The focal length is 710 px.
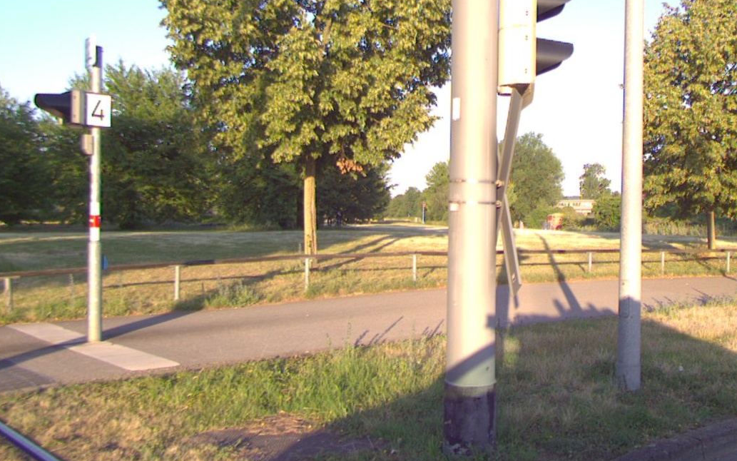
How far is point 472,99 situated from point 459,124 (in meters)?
0.17

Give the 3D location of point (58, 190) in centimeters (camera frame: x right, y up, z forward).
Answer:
(-1713, 218, 4191)

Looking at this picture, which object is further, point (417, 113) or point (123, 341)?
point (417, 113)

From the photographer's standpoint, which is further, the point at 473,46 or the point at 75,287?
the point at 75,287

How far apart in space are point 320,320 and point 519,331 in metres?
2.99

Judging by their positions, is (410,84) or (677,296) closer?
(677,296)

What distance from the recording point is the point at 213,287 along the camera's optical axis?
13037 mm

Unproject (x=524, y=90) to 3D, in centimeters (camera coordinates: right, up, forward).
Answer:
(95, 82, 422)

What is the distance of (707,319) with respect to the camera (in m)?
9.18

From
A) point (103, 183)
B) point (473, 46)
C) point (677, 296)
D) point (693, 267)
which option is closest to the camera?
point (473, 46)

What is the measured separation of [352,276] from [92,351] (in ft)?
24.0

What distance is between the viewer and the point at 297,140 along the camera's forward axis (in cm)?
1442

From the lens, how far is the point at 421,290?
43.6 feet

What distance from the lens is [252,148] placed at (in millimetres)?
14276

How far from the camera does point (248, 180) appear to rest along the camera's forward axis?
132 ft

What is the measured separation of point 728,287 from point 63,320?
12.2 m

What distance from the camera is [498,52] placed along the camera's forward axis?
447cm

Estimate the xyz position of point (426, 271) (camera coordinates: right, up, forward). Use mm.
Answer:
(1344, -897, 16114)

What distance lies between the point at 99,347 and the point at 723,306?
8.91 metres

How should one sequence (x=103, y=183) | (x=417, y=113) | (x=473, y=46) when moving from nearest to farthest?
1. (x=473, y=46)
2. (x=417, y=113)
3. (x=103, y=183)

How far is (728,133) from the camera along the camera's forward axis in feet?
59.8

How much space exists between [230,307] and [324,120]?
5.90 metres

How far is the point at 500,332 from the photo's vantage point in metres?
8.33
